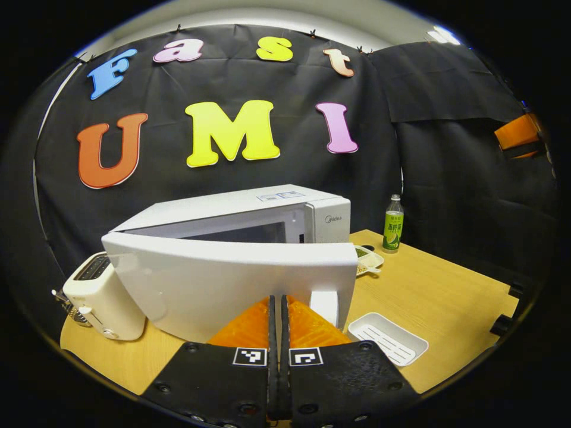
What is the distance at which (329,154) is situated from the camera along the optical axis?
769mm

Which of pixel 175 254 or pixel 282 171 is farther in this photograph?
pixel 282 171

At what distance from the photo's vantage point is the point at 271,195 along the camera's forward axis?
15.20 inches

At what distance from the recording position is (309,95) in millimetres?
691

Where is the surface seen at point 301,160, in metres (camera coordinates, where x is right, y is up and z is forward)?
(0.064, 0.246, 0.734)

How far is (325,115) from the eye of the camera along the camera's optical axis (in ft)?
2.378

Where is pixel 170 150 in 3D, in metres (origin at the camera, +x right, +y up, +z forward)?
(-0.392, 0.248, 0.530)

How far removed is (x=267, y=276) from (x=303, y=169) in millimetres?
667

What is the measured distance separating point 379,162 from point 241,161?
0.648 m

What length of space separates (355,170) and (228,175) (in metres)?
0.562

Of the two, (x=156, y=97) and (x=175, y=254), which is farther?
(x=156, y=97)

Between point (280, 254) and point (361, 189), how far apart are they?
2.667 ft

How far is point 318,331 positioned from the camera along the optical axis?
8.7 centimetres

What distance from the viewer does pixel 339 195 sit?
82.1 cm

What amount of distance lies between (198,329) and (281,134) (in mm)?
737

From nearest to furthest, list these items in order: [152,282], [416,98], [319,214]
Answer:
[152,282], [319,214], [416,98]

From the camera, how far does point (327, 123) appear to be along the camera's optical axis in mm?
737

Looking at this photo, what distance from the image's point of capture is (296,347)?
7.2 cm

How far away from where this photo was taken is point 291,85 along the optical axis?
657 millimetres

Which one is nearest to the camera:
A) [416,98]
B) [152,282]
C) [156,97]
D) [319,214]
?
[152,282]

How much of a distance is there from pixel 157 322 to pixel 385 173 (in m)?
1.044

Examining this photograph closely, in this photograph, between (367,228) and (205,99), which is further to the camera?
(367,228)

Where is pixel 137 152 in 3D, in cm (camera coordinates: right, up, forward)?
(-49.9, 24.1, 46.7)
